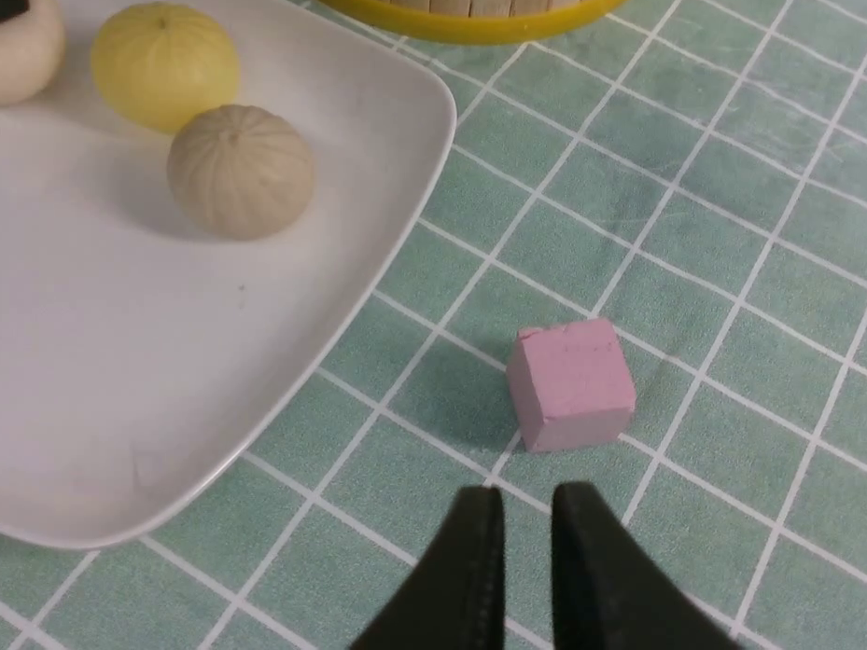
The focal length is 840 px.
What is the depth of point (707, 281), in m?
0.322
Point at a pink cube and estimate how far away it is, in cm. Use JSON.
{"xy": [570, 385], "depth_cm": 25.9}
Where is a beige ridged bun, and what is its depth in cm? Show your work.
Position in the image: (241, 171)
Edge pixels: (196, 117), (288, 227)
Size in pixels = sqrt((288 - 196)^2 + (227 - 117)^2) = 143 px
True size: about 4.7 cm
Depth = focal length * true size / size in pixels = 840 * 4.7 / 143 = 27.6 cm
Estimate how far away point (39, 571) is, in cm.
24.9
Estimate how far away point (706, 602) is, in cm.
26.5
